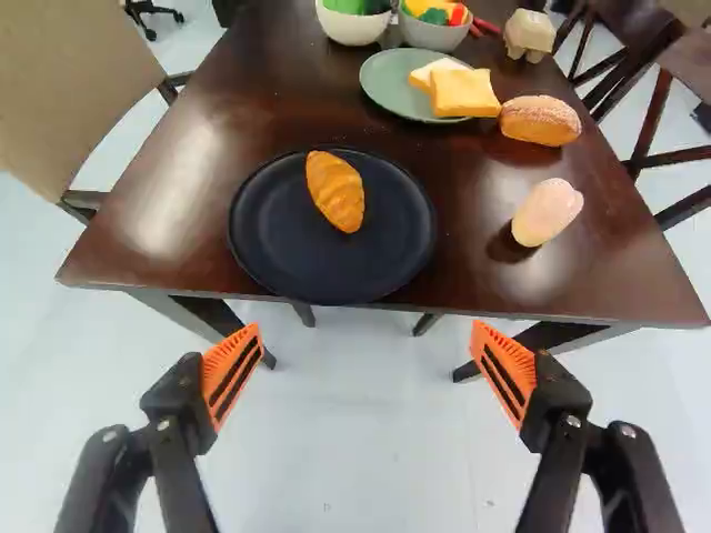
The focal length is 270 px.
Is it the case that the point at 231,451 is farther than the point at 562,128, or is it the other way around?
the point at 231,451

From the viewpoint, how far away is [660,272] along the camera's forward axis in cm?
34.9

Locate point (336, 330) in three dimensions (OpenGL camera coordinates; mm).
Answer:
(-114, -202, -1007)

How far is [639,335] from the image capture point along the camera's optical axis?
1.081 metres

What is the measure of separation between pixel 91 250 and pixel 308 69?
1.584 feet

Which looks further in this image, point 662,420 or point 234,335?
point 662,420

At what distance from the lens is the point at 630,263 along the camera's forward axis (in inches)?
13.81

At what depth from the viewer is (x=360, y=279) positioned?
295 mm

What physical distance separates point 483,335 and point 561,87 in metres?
0.713

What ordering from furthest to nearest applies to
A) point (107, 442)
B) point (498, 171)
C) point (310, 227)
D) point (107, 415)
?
point (107, 415) > point (498, 171) > point (310, 227) > point (107, 442)

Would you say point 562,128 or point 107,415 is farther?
point 107,415

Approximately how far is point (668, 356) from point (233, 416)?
1.664m

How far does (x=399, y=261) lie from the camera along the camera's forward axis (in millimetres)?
307

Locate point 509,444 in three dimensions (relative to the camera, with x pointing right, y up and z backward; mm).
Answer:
(475, -558, -877)

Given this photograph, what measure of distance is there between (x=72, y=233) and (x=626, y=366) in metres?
2.215

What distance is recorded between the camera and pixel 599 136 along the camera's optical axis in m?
0.492

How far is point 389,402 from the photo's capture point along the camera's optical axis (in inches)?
35.66

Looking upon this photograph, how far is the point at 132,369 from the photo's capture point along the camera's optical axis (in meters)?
0.809

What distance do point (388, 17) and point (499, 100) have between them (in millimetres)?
285

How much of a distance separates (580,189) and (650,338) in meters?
1.143

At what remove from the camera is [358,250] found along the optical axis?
311 mm

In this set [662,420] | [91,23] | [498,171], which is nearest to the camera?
[498,171]

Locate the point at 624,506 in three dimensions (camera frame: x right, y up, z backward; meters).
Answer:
(0.084, -0.075, -0.082)
